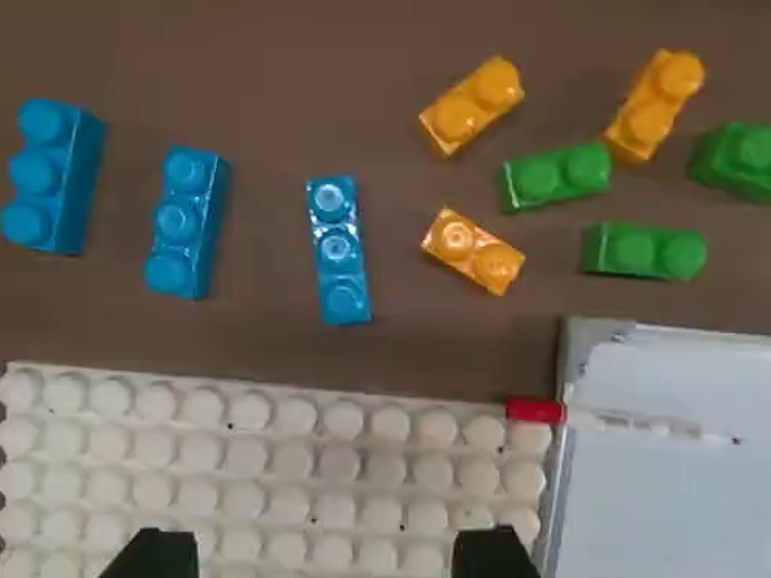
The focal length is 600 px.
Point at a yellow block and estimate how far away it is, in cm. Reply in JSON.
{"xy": [489, 93], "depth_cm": 35.9}
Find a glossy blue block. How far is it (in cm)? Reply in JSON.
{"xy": [188, 213], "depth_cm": 37.0}
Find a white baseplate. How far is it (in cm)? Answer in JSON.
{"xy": [323, 501], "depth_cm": 41.0}
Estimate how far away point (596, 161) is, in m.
0.362
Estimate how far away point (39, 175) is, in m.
0.367
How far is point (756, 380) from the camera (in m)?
0.409
